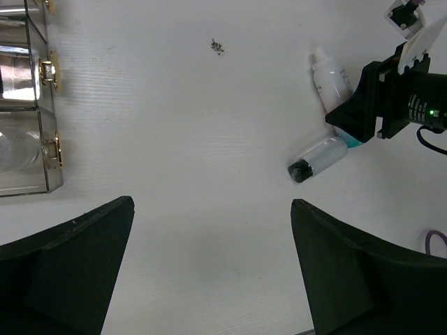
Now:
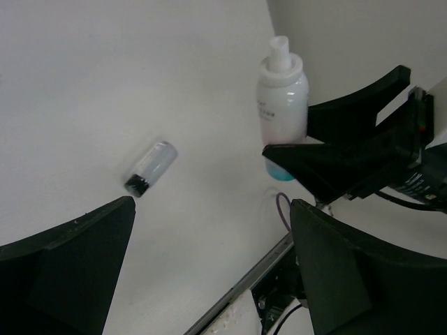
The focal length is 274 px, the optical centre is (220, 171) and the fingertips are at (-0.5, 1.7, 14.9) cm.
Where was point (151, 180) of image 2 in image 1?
[317, 169]
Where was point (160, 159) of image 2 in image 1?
[329, 152]
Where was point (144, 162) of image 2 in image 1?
[311, 152]
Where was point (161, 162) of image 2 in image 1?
[330, 155]
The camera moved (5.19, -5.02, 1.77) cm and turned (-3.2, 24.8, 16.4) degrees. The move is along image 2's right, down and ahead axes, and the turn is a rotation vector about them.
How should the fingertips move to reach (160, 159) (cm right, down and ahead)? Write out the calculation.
Match in image 1: (329, 152)
Lens distortion: small
Without the rotation = (329, 152) rotated by (3.2, -24.8, -16.4) degrees = (196, 126)
Disparity in x = 196 − 160 = 36 px
Pixels from centre = 196 − 220 = -24 px
Depth = (focal length × move right − pixels from centre × move ahead) ÷ disparity = (274 × 5.19 − (-24) × 1.77) ÷ 36 = (1422.06 − (-42.48)) ÷ 36 = 1464.54 ÷ 36 = 40.7 cm
Right of the camera = (x − centre x) × depth ÷ focal length = (160 − 220) × 40.7 ÷ 274 = -8.9 cm
Down from the camera = (y − centre y) × depth ÷ focal length = (159 − 171) × 40.7 ÷ 274 = -1.8 cm
Offset = (right, down, depth) − fingertips = (-8.9, -1.8, 40.7) − (-0.5, 1.7, 14.9) = (-8.4, -3.5, 25.8) cm
Would the fingertips close on that exact spot? no
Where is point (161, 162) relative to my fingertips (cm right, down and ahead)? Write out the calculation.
Match in image 1: (330, 155)
Lens distortion: small
Without the rotation = (330, 155) rotated by (3.2, -24.8, -16.4) degrees = (197, 129)
Disparity in x = 197 − 161 = 36 px
Pixels from centre = 197 − 220 = -23 px
Depth = (focal length × move right − pixels from centre × move ahead) ÷ disparity = (274 × 5.19 − (-23) × 1.77) ÷ 36 = (1422.06 − (-40.71)) ÷ 36 = 1462.77 ÷ 36 = 40.6 cm
Right of the camera = (x − centre x) × depth ÷ focal length = (161 − 220) × 40.6 ÷ 274 = -8.7 cm
Down from the camera = (y − centre y) × depth ÷ focal length = (162 − 171) × 40.6 ÷ 274 = -1.3 cm
Offset = (right, down, depth) − fingertips = (-8.7, -1.3, 40.6) − (-0.5, 1.7, 14.9) = (-8.2, -3.0, 25.7) cm
Would the fingertips close on that exact spot? no
